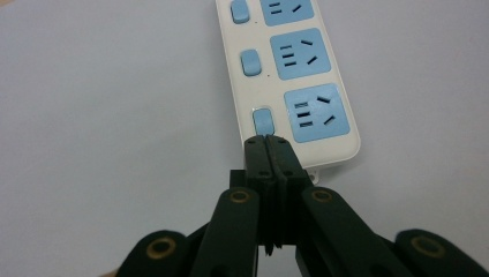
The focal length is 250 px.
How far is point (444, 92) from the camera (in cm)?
18.3
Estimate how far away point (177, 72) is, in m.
0.202
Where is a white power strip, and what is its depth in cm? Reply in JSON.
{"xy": [291, 99], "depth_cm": 15.7}
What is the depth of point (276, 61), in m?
0.164
